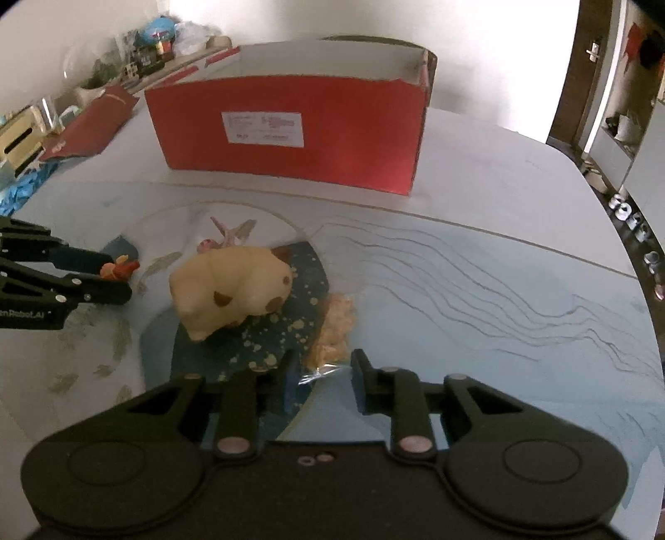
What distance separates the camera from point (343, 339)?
17.3cm

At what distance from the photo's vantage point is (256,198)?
279mm

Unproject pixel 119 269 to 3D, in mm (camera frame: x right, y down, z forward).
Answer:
(-155, -10, 195)

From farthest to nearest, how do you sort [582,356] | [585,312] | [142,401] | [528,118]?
[528,118] → [585,312] → [582,356] → [142,401]

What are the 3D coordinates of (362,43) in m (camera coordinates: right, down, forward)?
(0.050, -0.323, 0.322)

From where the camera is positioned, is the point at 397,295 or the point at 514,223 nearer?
the point at 397,295

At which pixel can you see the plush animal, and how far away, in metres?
(233,282), 0.167 metres

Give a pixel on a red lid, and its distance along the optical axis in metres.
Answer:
(91, 125), 0.413 metres

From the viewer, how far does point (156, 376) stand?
17.4cm

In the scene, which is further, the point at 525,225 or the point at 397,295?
the point at 525,225

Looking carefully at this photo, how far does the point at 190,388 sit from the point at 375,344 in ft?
0.41

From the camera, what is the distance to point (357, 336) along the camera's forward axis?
0.620 ft

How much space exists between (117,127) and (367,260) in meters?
0.57

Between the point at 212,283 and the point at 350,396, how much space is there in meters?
0.10

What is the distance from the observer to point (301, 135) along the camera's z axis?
250 millimetres

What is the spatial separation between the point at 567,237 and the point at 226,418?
13.14 inches

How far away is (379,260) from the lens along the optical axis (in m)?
0.23

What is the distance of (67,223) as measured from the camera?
284 mm

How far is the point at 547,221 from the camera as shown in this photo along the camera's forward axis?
0.841 ft
